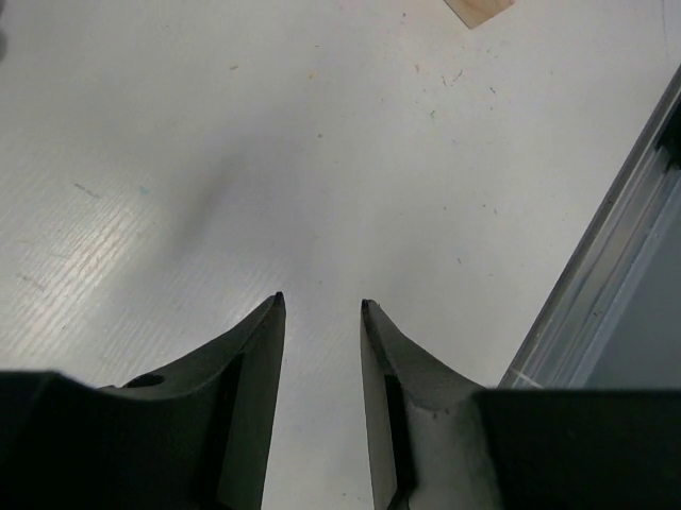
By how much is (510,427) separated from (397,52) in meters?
0.347

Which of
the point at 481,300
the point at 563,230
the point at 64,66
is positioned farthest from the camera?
the point at 563,230

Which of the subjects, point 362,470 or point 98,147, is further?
point 362,470

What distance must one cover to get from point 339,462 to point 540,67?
15.72 inches

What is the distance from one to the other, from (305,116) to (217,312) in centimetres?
15.7

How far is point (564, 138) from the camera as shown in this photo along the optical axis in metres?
0.407

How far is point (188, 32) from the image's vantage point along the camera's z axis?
10.68 inches

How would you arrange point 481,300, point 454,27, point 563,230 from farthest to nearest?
point 563,230, point 481,300, point 454,27

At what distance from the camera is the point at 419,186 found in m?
0.349

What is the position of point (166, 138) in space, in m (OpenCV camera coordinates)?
(-0.113, -0.078, 0.272)

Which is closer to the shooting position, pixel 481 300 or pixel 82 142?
pixel 82 142

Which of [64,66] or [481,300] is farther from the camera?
[481,300]

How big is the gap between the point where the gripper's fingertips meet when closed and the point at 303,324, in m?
0.177

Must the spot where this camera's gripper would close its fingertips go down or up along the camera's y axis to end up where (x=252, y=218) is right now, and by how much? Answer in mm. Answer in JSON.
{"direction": "up", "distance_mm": 46}

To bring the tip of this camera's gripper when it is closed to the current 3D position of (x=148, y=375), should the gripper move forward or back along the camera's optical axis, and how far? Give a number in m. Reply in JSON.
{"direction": "back", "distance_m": 0.072}

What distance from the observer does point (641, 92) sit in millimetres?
444

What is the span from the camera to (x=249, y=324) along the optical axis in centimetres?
11.3

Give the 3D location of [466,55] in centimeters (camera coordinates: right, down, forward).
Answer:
(11.0, -17.4, 35.5)

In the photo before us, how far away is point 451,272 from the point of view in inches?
14.58

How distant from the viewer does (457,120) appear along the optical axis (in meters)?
0.358

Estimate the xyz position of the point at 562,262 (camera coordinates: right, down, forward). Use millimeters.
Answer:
(228, 5, 422)

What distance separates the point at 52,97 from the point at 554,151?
1.358 ft

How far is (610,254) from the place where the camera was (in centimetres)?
44.5

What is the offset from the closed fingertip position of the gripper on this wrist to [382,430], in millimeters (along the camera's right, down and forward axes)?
(14, 16, -68)

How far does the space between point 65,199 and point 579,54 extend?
18.19 inches

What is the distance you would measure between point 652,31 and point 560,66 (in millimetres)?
143

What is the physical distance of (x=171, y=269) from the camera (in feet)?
0.922
